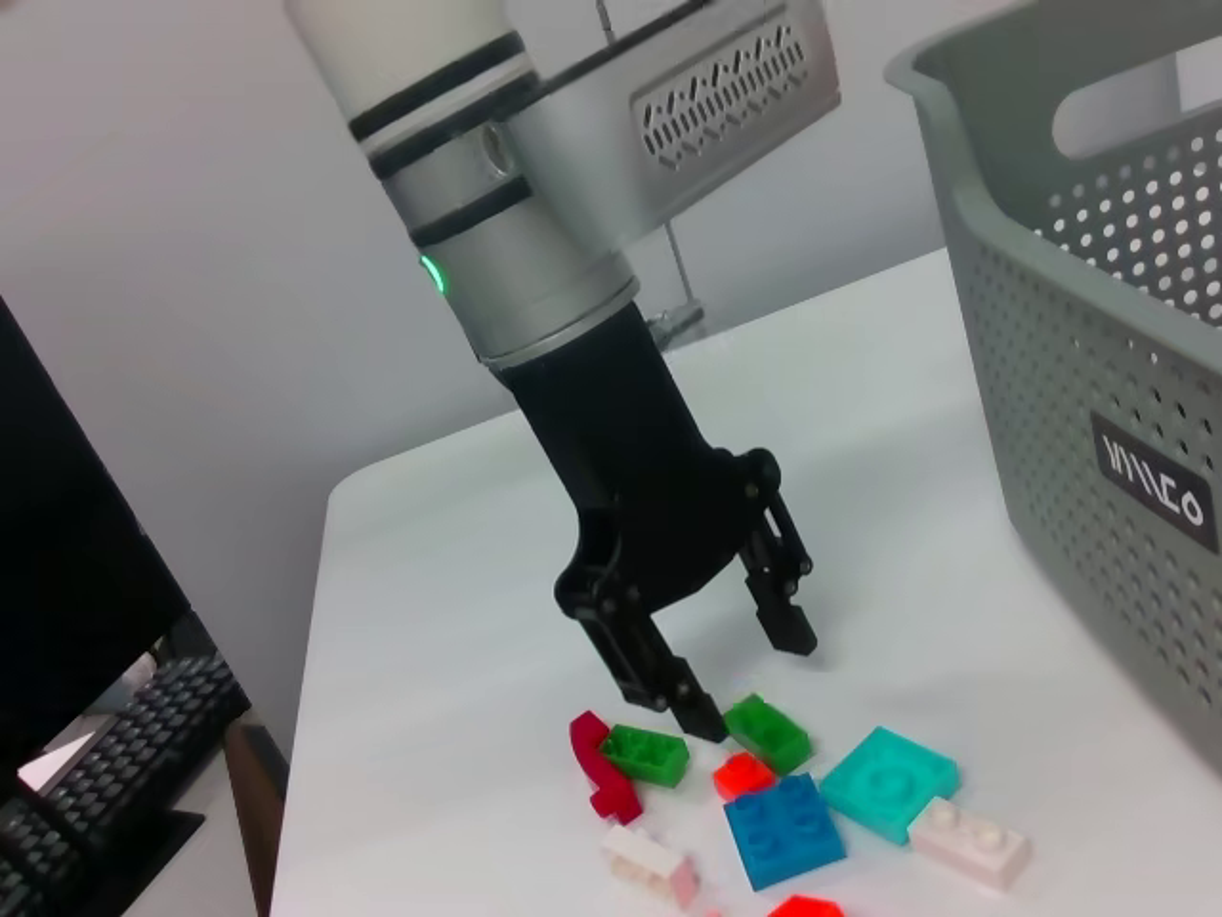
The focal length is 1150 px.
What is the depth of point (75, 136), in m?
0.656
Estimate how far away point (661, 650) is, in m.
0.379
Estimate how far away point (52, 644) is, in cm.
83.9
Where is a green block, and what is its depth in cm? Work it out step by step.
Location: (768, 728)
Edge pixels: (734, 707), (805, 762)
Apparent size = √((805 - 734)² + (762 - 707)²) = 90 px
Real size ≈ 3.3 cm
Distance from the camera = focal length × real size / apparent size = 1150 × 3.3 / 90 = 42.2 cm
